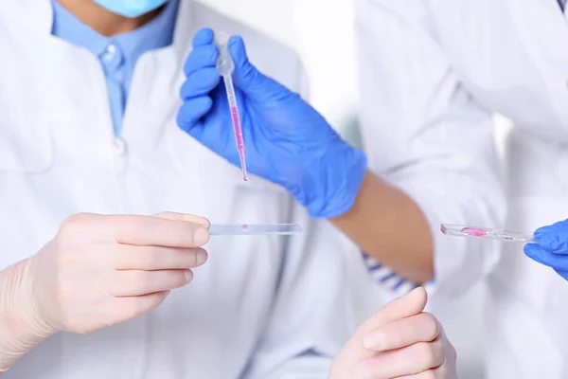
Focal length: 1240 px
Input: Is it more than 200 centimeters from the camera to the blue nitrile glove at (270, 130)?
A) Yes
B) No
Output: B) No
Input: The surface at (314, 227) from the surface at (141, 144), distance?
A) 35 centimeters
B) 20 centimeters
C) 61 centimeters
Output: B) 20 centimeters
Input: How far is the glass pipette at (230, 89) to the blue nitrile glove at (270, 130)?
A) 7 centimeters
B) 13 centimeters
Output: A) 7 centimeters
Input: What is the true 3D distance from the surface at (427, 171) to the surface at (266, 304)?
A) 20 centimeters
B) 35 centimeters
Output: A) 20 centimeters
Input: depth of the glass pipette at (230, 89)
A) 190 centimeters
B) 103 centimeters
C) 351 centimeters
D) 56 centimeters
Output: B) 103 centimeters
Input: Find the depth of the surface at (427, 171).
A) 28 centimeters
B) 237 centimeters
C) 57 centimeters
D) 116 centimeters
Output: D) 116 centimeters
